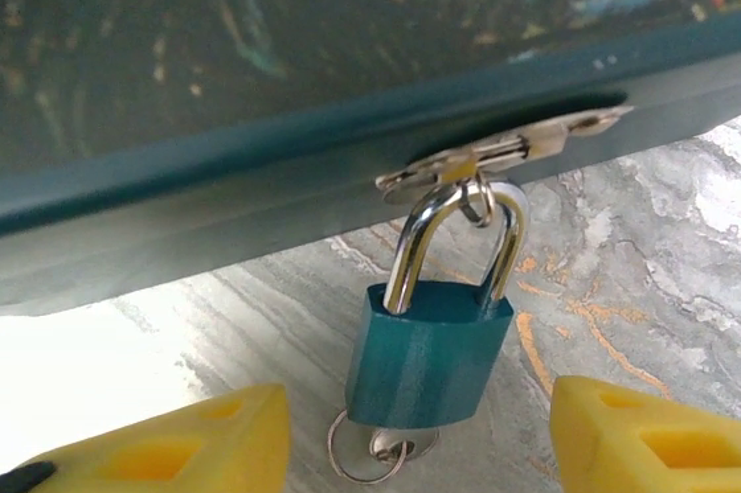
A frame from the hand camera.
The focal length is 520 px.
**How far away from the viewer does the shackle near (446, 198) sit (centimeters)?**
7.4

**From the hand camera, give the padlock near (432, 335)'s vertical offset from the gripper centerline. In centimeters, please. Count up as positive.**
1.9

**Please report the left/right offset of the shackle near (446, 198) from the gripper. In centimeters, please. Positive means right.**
0.4

